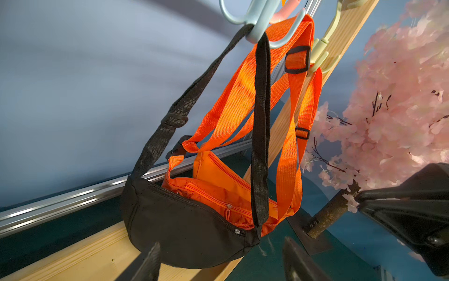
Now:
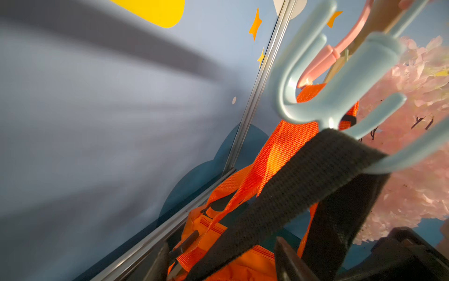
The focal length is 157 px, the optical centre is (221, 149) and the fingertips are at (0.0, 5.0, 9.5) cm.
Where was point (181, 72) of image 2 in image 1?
[205, 28]
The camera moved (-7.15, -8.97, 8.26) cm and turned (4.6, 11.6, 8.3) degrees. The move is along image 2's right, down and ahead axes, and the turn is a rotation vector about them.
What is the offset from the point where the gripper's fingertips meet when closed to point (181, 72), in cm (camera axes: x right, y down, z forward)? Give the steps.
Match in image 1: (205, 28)
Lens distortion: small, but non-square pixels can throw off triangulation
Depth ~ 27.5 cm
Right of the camera ~ -7.1 cm
Down from the camera ~ -12.7 cm
From the fingertips = (right, down, depth) - fingertips = (-7.1, -12.7, 27.5) - (0.0, 5.0, 9.5) = (-7.1, -17.7, 18.0) cm
Would closing now pinch that exact spot? no
